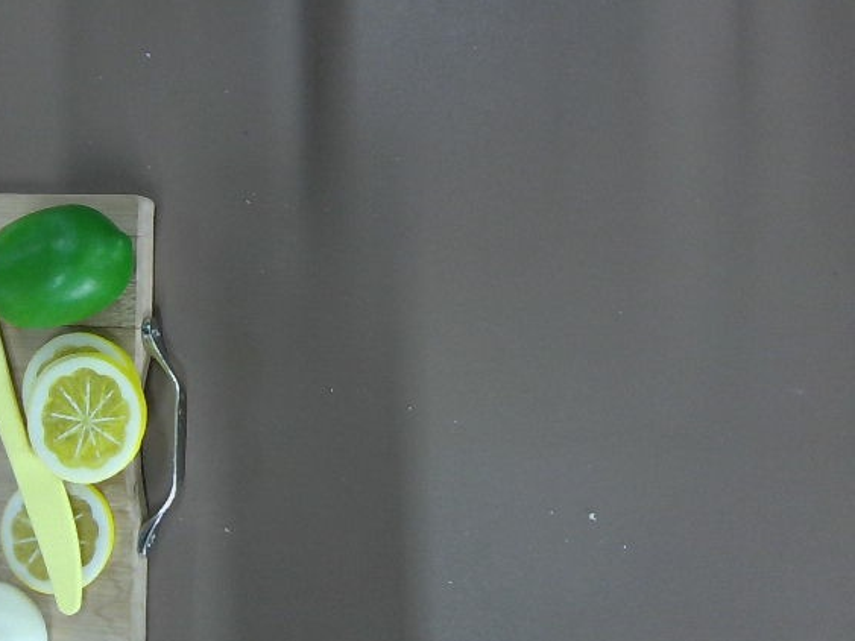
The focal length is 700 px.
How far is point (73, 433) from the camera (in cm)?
32.8
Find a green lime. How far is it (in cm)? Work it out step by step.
Position in the image: (58, 266)
Opposite edges: (46, 207), (69, 325)
Size in the image = √((69 - 46)² + (325 - 207)²) = 120 px
Actual size ≈ 5.3 cm
Distance = focal length × actual size / size in the image = 700 × 5.3 / 120 = 30.9 cm
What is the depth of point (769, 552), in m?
0.318
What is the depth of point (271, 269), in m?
0.349
